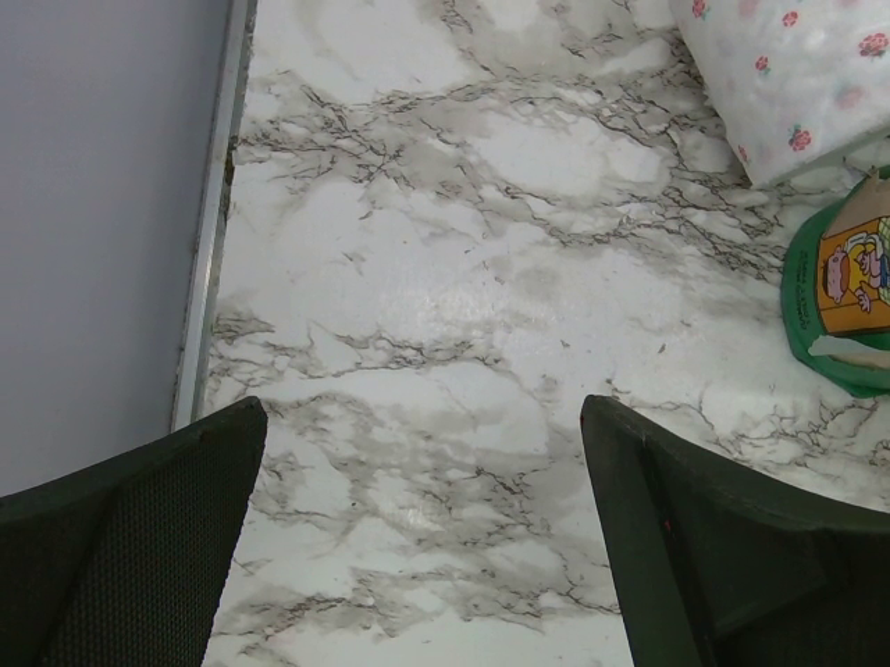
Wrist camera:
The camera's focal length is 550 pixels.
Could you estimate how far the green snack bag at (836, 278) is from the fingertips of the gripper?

About 22.0 centimeters.

